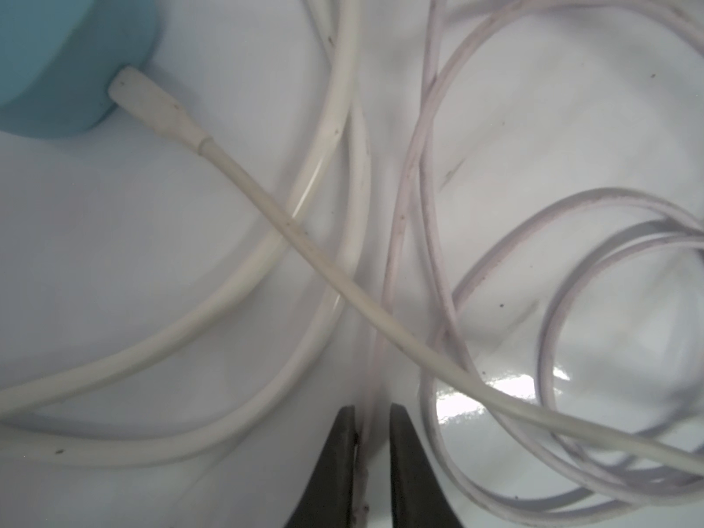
Which object, the surface at (615, 45) or the surface at (37, 37), has more distance to the camera?
[A] the surface at (37, 37)
[B] the surface at (615, 45)
B

How much is the distance from the surface at (37, 37) to the white plug seen at (158, 110)?
[A] 0.026 metres
[B] 0.013 metres
[C] 0.053 metres
A

In this image, is the surface at (157, 60) over 0.18 metres away from the camera?
[A] No
[B] Yes
A

Length of the straight line joining the surface at (165, 311) and the surface at (280, 314)?
[A] 0.034 metres
[B] 0.017 metres
A

Estimate how far from the lens the white plug seen at (158, 110) is.
[A] 0.091 metres
[B] 0.130 metres
A

Give me the range from the camera to the surface at (61, 350).
[A] 0.094 metres
[B] 0.133 metres
A

What's the camera depth reading for the surface at (140, 164)?
[A] 0.145 metres
[B] 0.093 metres
B

If I'm looking through this camera, how far away is the surface at (280, 314)?
[A] 0.095 metres
[B] 0.166 metres
[C] 0.054 metres
A

